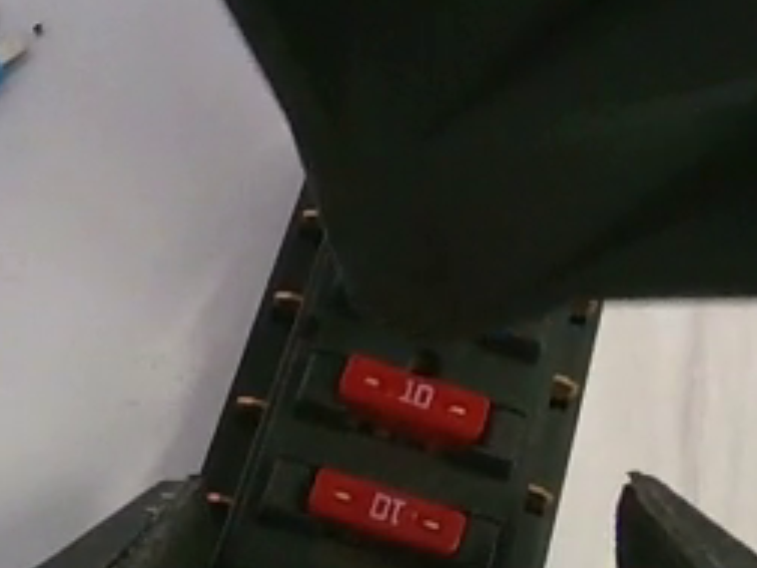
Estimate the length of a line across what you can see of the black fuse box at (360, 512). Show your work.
Actual size ≈ 4.8 cm
Endpoints: (202, 476), (545, 555)
Size in the image = √((545 - 202)² + (555 - 476)²) = 352 px
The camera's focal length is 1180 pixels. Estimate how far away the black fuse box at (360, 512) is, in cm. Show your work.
Distance = focal length · actual size / size in the image = 1180 · 4.8 / 352 = 16.1 cm
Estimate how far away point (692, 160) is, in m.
0.098
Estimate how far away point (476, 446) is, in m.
0.154
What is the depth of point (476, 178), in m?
0.106
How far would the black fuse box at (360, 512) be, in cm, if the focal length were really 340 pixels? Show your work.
Distance = focal length · actual size / size in the image = 340 · 4.8 / 352 = 4.6 cm
